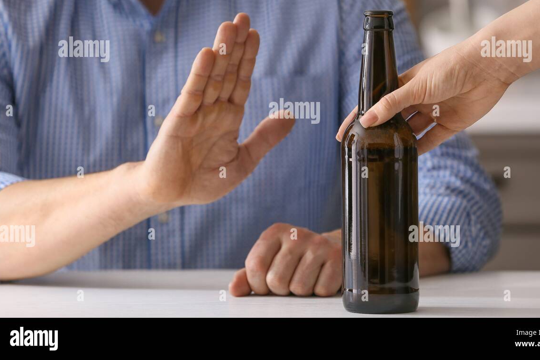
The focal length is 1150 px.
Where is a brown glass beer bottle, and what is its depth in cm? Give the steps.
Location: (378, 190)
Edge pixels: (376, 10), (380, 311)
Span in pixels = sqrt((380 - 376)^2 + (311 - 10)^2) = 301 px
Real span: about 26.0 cm
Depth = focal length * real span / span in pixels = 1150 * 26.0 / 301 = 99.3 cm
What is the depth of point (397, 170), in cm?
99.3
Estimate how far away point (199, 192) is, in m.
1.183
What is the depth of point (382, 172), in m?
0.989
